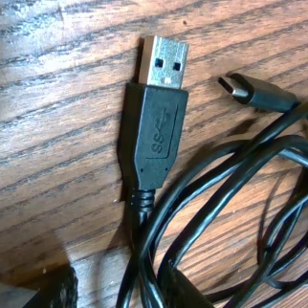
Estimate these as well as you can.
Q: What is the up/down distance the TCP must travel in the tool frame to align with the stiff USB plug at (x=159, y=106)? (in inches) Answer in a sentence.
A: In the gripper's frame, the stiff USB plug at (x=159, y=106)'s up/down displacement from the approach line is 2.0 inches up.
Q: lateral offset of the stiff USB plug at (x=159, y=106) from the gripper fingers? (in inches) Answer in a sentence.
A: The side offset from the fingertips to the stiff USB plug at (x=159, y=106) works out to 0.4 inches to the right.
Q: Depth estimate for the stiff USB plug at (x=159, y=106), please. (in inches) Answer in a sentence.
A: The distance between the lens and the stiff USB plug at (x=159, y=106) is 3.3 inches.
